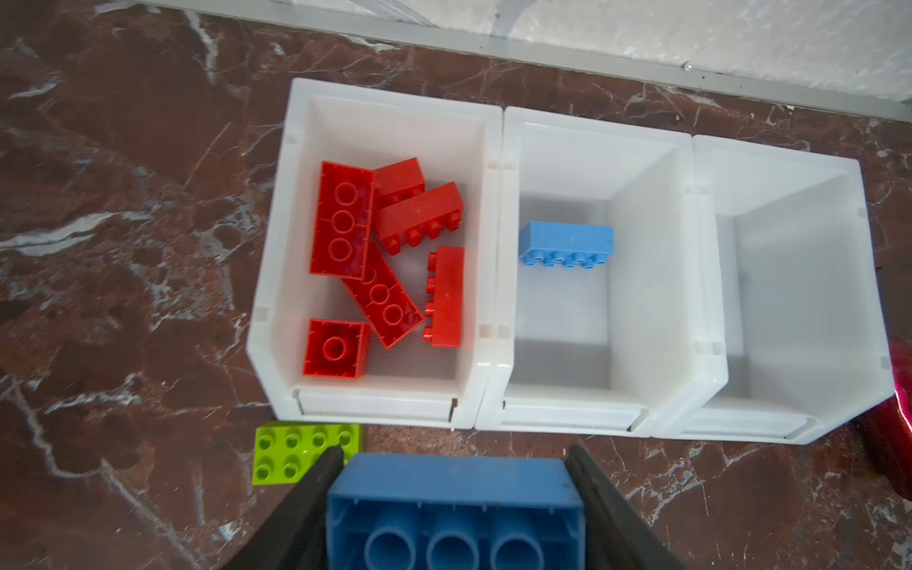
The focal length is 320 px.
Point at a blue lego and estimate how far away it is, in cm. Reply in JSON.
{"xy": [453, 513], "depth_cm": 7.8}
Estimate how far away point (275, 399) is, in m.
0.18
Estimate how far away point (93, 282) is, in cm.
22.3
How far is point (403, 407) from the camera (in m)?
0.19
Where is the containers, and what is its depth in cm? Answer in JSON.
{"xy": [385, 410], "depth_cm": 19.4}
